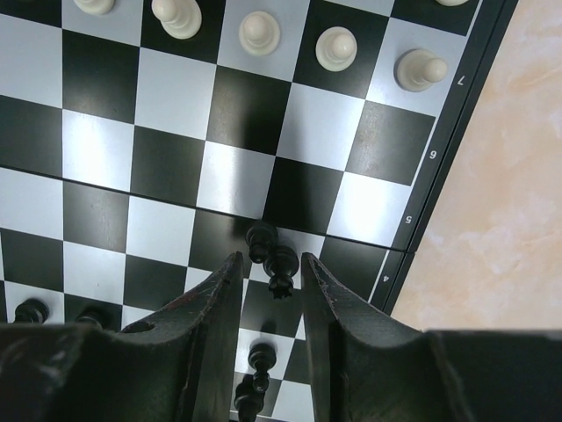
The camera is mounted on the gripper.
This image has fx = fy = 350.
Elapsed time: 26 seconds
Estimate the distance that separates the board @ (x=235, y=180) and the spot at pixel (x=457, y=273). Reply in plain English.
Just about 13 cm.

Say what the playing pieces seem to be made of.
They seem to be made of plastic.

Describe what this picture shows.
A dark gripper is positioned over a chessboard with cream and black pieces, resting on a pale, marbled surface.

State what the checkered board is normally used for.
It is normally used for playing chess.

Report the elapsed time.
26 seconds

